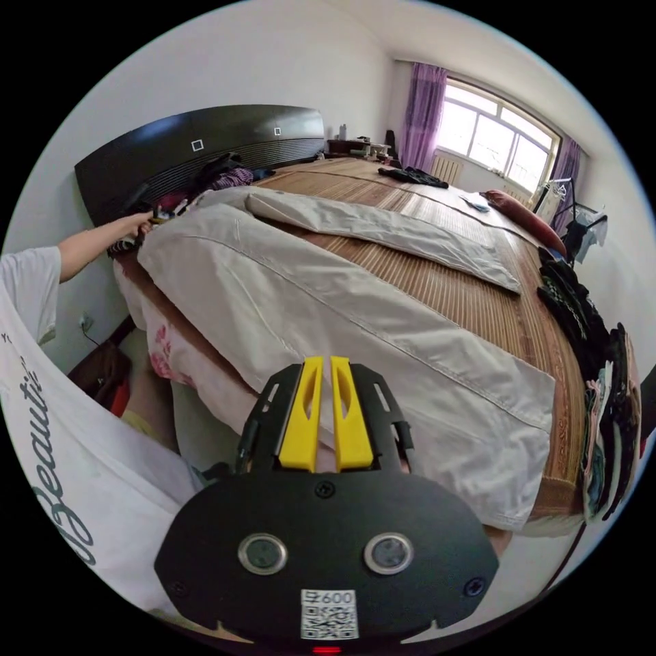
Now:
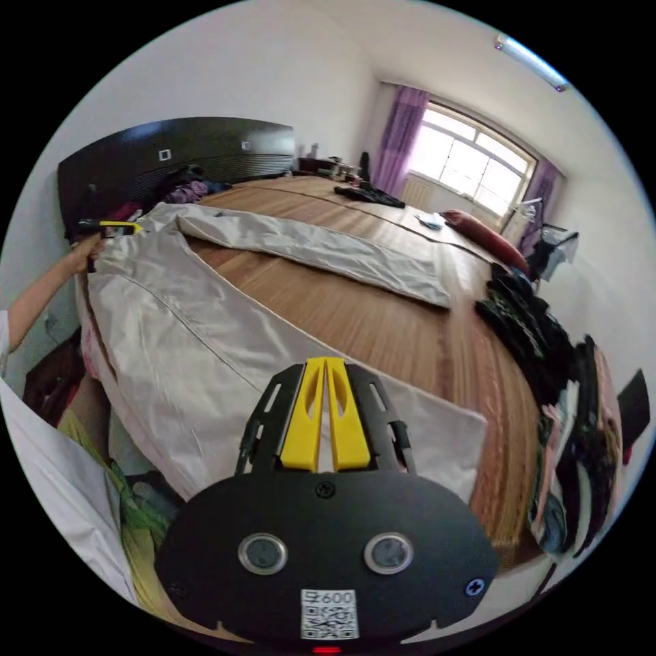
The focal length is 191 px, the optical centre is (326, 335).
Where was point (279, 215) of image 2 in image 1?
[345, 200]
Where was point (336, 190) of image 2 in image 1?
[381, 172]
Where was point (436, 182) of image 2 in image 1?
[465, 158]
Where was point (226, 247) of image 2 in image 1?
[313, 231]
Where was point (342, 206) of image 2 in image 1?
[397, 188]
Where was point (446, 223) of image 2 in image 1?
[490, 204]
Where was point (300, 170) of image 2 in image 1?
[331, 152]
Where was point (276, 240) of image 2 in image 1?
[361, 225]
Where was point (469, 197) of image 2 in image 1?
[499, 172]
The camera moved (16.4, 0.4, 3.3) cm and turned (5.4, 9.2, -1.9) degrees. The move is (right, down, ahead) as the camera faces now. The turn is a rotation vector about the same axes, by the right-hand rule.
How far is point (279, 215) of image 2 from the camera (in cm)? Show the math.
In image 1: (345, 200)
Lens distortion: too large to triangulate
Estimated depth ≈ 62.8 cm
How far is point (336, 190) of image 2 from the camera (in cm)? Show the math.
In image 1: (381, 172)
Lens distortion: too large to triangulate
Estimated depth ≈ 108.5 cm
